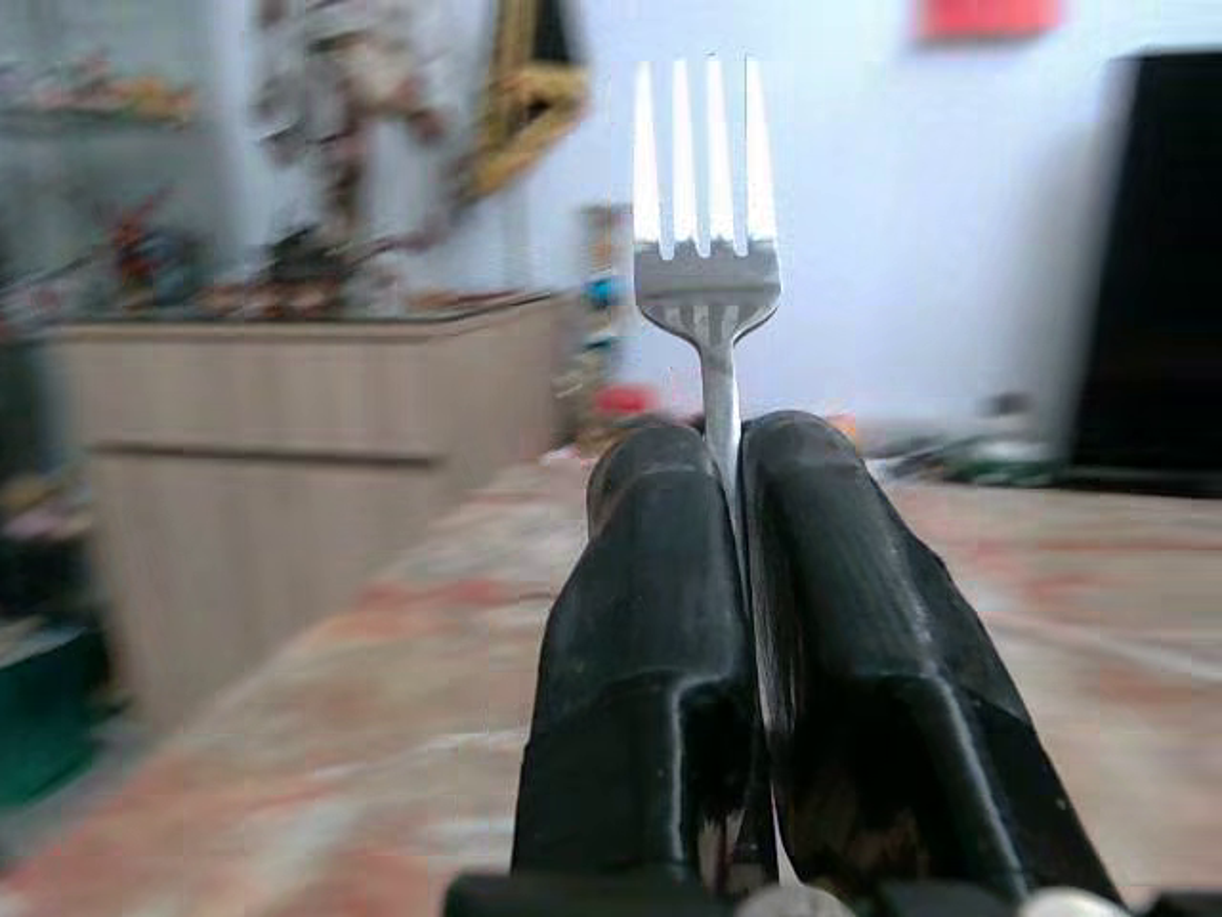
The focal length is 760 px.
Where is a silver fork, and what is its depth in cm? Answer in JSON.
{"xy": [711, 297], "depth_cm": 11.3}
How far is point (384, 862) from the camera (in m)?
0.322
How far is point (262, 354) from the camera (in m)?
0.943
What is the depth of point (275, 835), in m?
0.338
